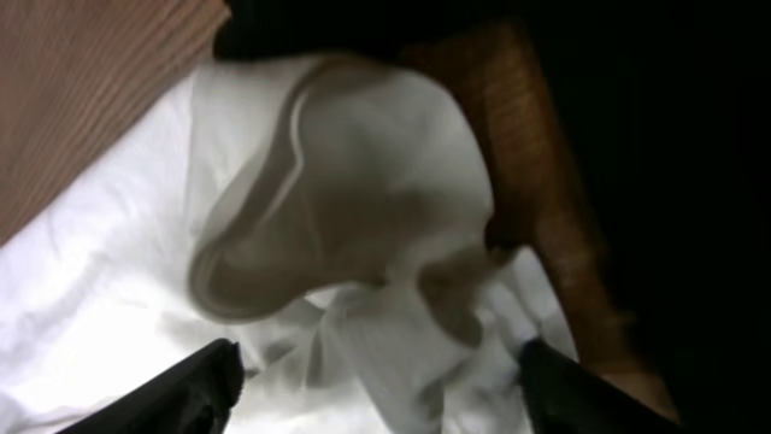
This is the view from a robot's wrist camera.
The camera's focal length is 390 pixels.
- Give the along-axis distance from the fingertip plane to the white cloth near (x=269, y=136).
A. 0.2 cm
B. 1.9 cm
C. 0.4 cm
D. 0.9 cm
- B.
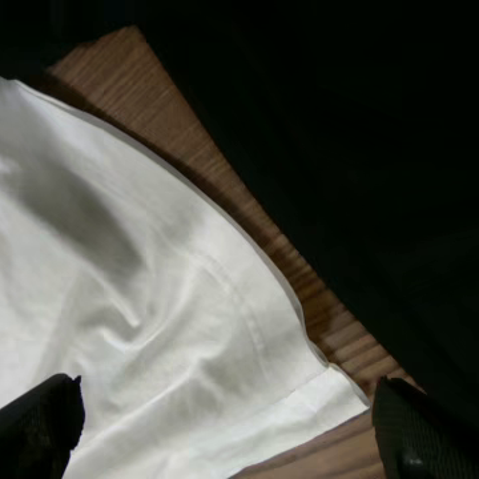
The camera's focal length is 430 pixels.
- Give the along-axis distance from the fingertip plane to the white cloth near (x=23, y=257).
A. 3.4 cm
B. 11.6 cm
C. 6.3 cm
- B.
